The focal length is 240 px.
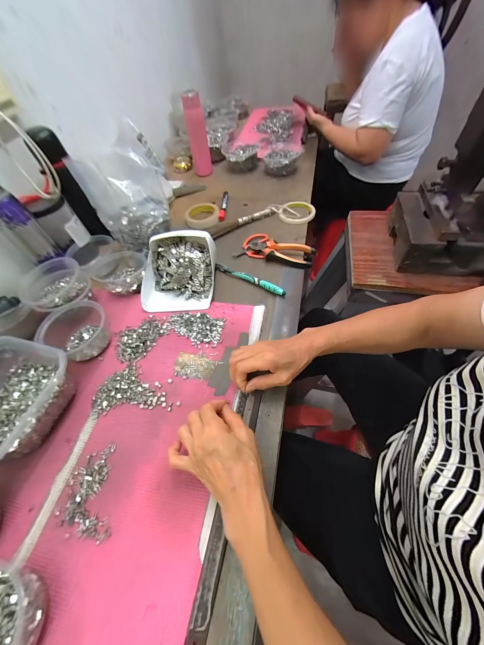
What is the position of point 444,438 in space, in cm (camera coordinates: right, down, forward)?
(21.9, 12.5, 25.6)

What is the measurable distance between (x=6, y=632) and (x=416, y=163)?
1.45 meters

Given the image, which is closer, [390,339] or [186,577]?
[186,577]

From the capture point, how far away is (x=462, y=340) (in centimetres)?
32.1

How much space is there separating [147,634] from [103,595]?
62 millimetres

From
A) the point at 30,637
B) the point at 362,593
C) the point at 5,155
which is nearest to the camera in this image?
the point at 30,637

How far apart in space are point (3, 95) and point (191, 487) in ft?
2.63

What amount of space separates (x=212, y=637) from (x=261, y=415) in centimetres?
22.6

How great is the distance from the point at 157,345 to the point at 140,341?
0.102ft

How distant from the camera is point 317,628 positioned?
7.89 inches

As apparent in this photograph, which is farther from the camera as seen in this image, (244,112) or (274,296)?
(244,112)

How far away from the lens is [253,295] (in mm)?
510

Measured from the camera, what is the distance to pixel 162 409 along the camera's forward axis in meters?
0.37

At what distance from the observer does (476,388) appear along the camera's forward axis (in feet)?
0.79

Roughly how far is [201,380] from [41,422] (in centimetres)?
23.7

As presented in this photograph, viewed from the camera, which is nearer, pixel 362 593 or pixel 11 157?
pixel 362 593

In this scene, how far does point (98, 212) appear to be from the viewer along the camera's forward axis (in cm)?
56.8

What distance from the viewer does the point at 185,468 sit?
0.933 ft

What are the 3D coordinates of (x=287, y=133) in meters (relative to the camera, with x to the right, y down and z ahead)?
(0.188, -0.780, 0.976)

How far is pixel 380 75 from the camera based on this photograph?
71.9 centimetres

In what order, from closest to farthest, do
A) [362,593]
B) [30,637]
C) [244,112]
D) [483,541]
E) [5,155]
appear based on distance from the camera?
[483,541], [30,637], [362,593], [5,155], [244,112]

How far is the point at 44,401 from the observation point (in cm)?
35.2

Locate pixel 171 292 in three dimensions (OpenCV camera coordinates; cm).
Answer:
(-15.4, -6.5, 51.9)
